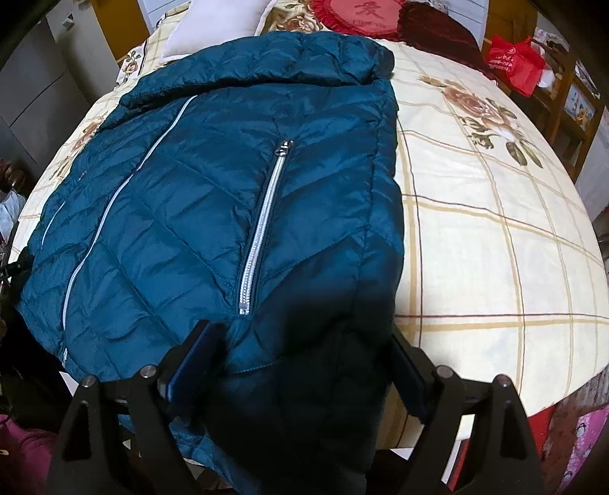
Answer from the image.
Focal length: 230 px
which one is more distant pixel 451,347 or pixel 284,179 Pixel 284,179
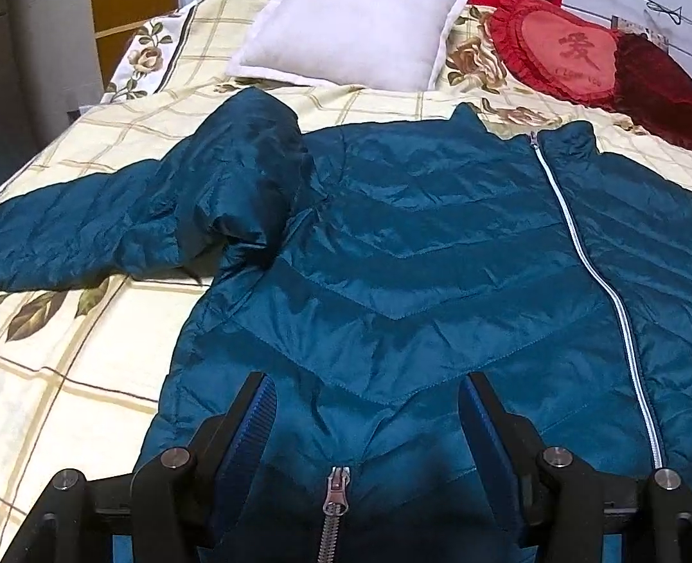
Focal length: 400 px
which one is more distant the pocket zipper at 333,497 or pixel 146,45 Pixel 146,45
